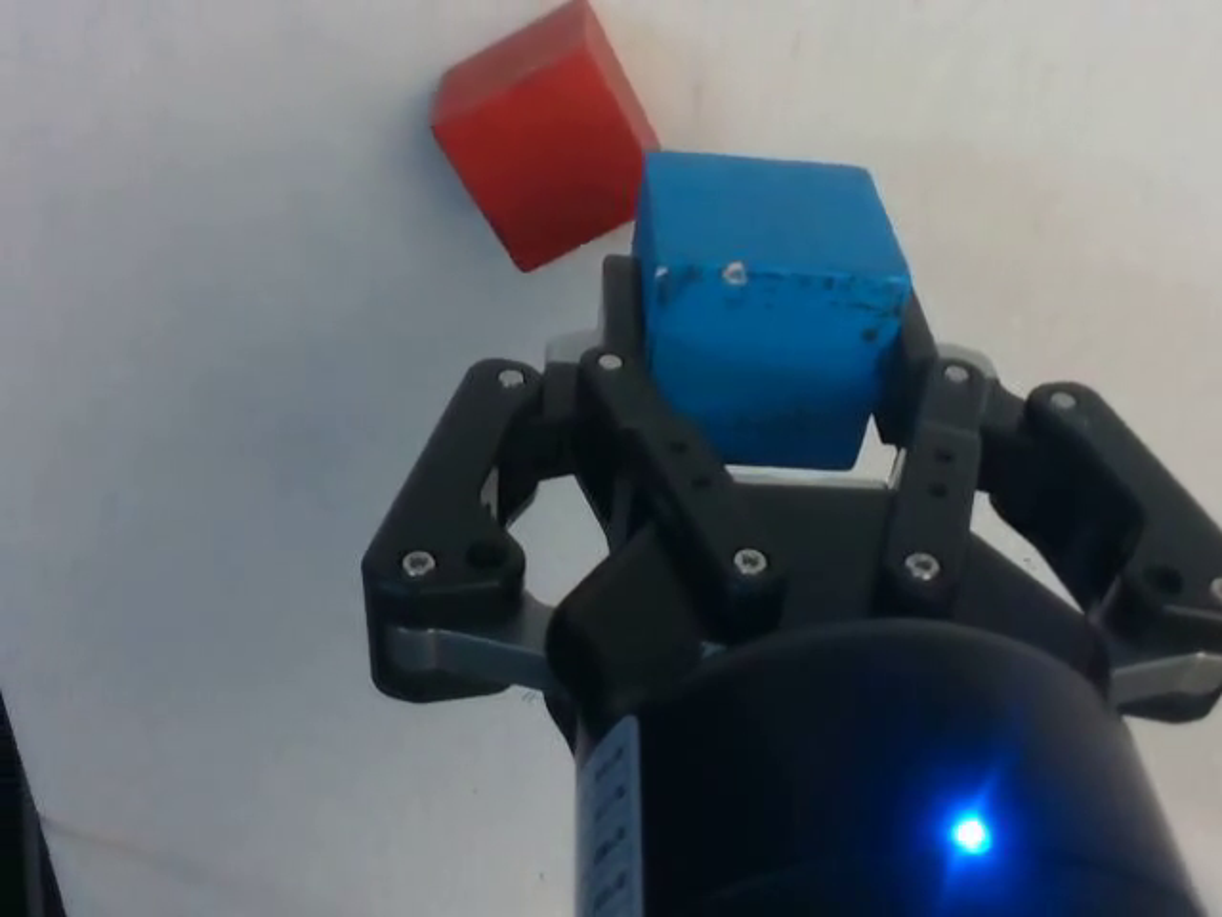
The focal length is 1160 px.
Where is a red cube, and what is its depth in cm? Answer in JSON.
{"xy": [541, 125], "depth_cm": 31.2}
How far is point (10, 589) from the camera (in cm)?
46.8
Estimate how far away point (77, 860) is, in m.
0.57
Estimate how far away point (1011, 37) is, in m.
0.35
